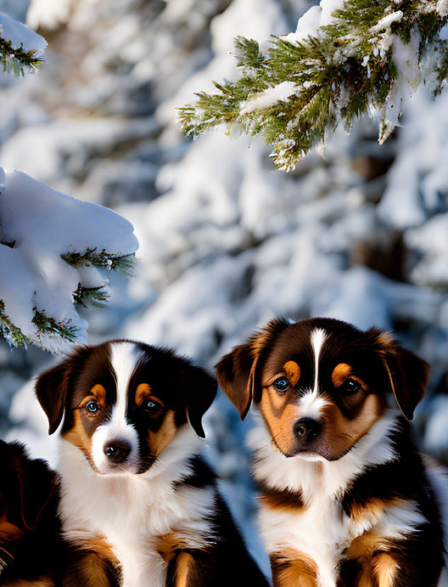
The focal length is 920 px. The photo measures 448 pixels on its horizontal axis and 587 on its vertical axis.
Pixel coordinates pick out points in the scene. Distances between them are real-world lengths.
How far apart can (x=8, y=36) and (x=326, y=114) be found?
1149 millimetres

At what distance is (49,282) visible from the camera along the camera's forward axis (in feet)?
10.3

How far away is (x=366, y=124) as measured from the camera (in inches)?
302

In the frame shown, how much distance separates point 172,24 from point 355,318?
3.81m

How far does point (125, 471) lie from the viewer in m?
2.70

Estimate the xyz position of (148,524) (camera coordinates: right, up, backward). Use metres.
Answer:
(-0.23, -0.71, -2.85)

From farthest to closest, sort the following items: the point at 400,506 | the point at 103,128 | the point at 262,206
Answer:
the point at 103,128, the point at 262,206, the point at 400,506

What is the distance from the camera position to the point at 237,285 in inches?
330

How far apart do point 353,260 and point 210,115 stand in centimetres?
552

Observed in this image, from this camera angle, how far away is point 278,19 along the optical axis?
7684mm

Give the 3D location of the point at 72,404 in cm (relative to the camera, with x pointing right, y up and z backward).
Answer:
(-48, -35, -292)

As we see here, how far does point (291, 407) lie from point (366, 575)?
0.54m

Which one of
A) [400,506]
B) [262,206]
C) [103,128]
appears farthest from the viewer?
[103,128]

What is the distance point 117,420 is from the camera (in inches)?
110

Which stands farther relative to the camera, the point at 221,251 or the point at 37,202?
the point at 221,251

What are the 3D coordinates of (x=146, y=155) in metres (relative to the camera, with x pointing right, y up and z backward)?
(-0.82, 1.46, -9.67)

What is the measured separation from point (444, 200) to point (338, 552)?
19.8 feet

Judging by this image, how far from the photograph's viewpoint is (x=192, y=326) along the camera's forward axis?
25.9 feet

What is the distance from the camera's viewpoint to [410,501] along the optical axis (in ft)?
8.96

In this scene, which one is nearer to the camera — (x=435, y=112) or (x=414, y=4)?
(x=414, y=4)

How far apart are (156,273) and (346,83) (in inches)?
233

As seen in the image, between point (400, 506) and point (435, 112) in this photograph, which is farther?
point (435, 112)

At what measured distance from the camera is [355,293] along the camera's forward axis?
24.6ft
